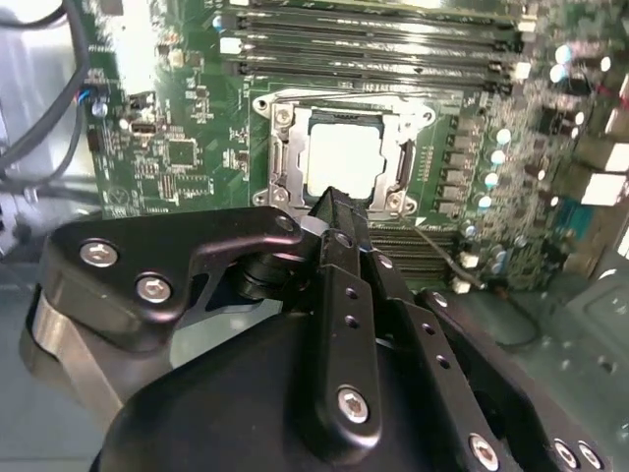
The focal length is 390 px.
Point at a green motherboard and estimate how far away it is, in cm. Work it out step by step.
Pixel: (201, 86)
Edges: (88, 144), (578, 144)
Size in pixels = 578 - 88 = 490 px
Physical size: about 29.1 cm
Distance from the camera = focal length * physical size / size in pixels = 390 * 29.1 / 490 = 23.2 cm
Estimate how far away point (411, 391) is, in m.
0.08
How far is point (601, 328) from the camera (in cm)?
20.9
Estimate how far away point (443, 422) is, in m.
0.07
